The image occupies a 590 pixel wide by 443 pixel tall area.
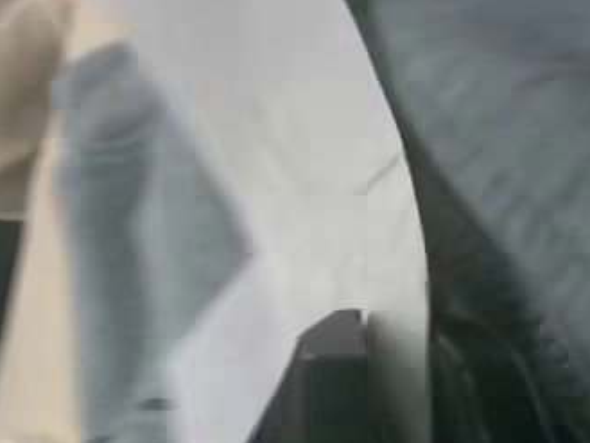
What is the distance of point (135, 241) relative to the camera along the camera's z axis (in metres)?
0.244

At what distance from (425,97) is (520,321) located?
0.036 m

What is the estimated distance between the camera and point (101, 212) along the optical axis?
0.793 ft

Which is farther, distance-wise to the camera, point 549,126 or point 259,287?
point 259,287

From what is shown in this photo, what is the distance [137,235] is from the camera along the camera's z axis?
24.5 centimetres

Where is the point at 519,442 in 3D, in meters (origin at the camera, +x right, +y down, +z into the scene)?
(0.020, 0.020, 0.061)

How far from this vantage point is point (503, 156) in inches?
3.49

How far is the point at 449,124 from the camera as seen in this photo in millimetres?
97

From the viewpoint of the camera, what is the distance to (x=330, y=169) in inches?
4.55

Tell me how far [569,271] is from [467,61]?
0.115ft

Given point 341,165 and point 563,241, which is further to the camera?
point 341,165

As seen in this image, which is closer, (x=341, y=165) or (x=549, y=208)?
(x=549, y=208)

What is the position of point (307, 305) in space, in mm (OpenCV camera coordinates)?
(2, 14, 116)

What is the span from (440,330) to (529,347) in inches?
0.56

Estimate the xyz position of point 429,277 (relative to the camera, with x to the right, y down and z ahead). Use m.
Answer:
(0.018, 0.008, 0.095)

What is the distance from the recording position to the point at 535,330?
0.264 feet

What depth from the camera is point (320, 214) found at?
4.59 inches

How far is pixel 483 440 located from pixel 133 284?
171 millimetres

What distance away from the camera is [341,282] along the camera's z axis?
10.5cm

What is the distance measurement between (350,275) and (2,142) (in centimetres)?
79.0
